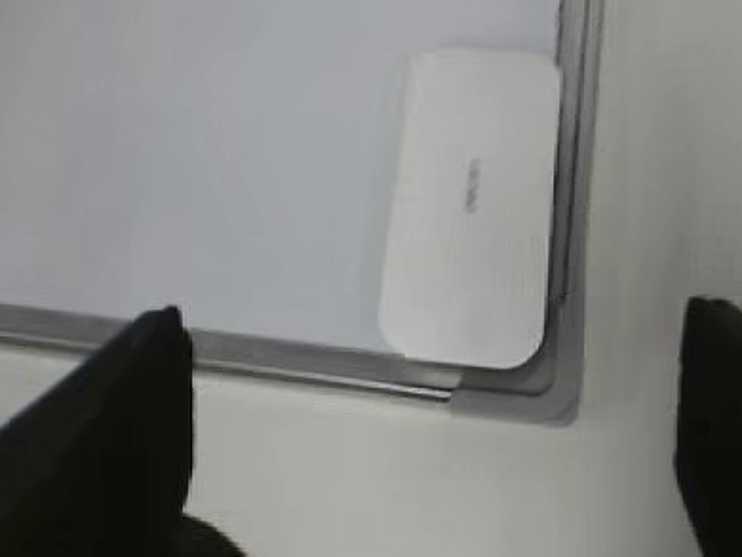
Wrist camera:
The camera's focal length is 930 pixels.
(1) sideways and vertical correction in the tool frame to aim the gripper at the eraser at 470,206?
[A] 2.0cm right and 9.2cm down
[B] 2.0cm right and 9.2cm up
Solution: [A] 2.0cm right and 9.2cm down
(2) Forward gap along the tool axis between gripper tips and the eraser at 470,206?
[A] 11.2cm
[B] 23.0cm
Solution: [B] 23.0cm
